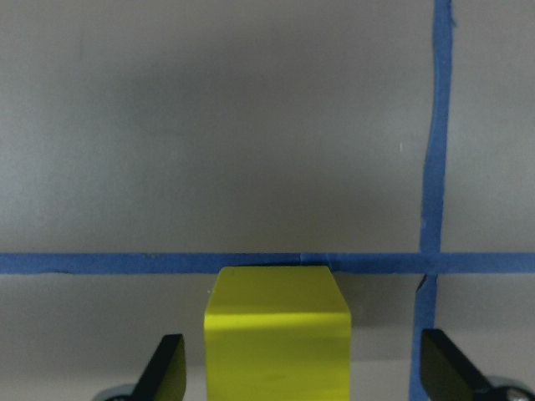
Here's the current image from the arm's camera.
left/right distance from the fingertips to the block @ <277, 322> 0.9 centimetres left.
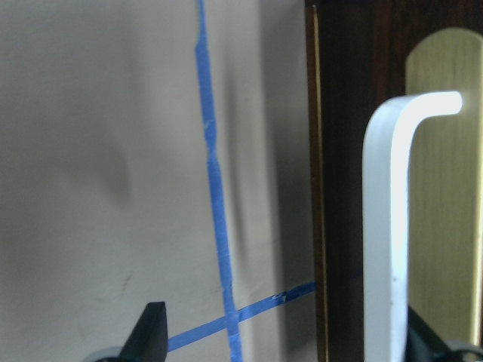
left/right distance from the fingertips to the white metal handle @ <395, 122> 4.4 centimetres right.
